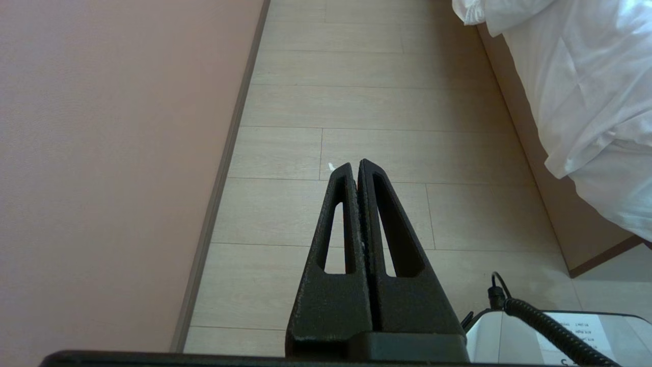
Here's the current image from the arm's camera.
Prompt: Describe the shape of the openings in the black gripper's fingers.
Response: The openings are long and narrow, tapering toward the fingertips.

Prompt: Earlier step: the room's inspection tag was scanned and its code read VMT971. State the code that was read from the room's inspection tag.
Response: The code was VMT971.

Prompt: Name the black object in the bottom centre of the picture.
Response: It is a black two-fingered gripper.

Prompt: Need to know the nearer one: the pink wall at x=112, y=153 or pixel x=223, y=287. Answer in a sentence.
Response: Of the pink wall at x=112, y=153 and pixel x=223, y=287, the shallower in depth is the pink wall at x=112, y=153.

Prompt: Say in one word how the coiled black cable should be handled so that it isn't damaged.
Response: Gently

